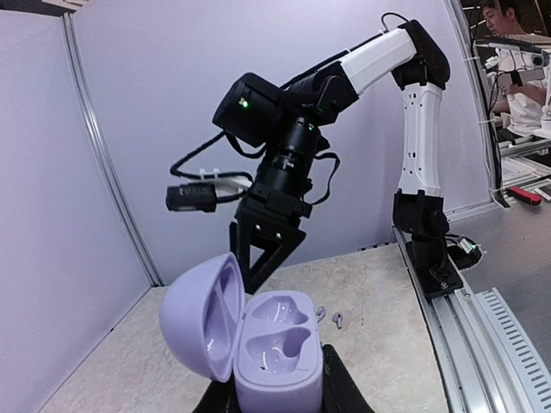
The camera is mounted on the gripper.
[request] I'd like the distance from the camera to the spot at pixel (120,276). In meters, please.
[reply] 0.793 meters
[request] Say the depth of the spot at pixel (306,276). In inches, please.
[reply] 25.8 inches
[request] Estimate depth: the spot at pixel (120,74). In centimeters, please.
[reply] 73.3 centimeters
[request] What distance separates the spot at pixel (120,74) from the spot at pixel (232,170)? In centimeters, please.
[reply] 43.9 centimeters
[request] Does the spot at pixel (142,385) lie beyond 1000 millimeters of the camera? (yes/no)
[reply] no
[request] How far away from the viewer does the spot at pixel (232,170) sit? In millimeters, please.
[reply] 764 millimeters
